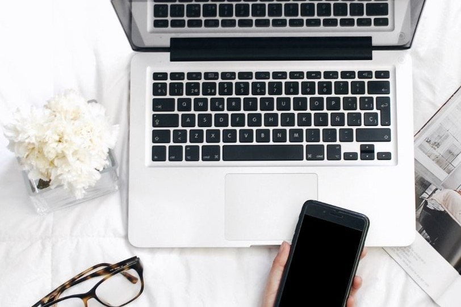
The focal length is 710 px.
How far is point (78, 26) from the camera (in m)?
0.882
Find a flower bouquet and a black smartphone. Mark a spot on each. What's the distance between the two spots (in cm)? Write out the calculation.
Flower bouquet: pixel (64, 151), depth ≈ 70.4 cm
Black smartphone: pixel (323, 257), depth ≈ 80.9 cm
Difference in the image plane ≈ 29.5 cm
Depth difference = 80.9 - 70.4 = 10.5 cm
Distance = sqrt(difference in the image plane^2 + depth difference^2) = sqrt(29.5^2 + 10.5^2) = 31.3 cm
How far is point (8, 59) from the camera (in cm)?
87.8
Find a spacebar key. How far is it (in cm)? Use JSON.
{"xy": [262, 152], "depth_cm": 81.7}
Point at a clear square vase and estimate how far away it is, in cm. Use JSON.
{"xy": [66, 197], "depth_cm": 83.9}
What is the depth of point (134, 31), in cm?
80.5
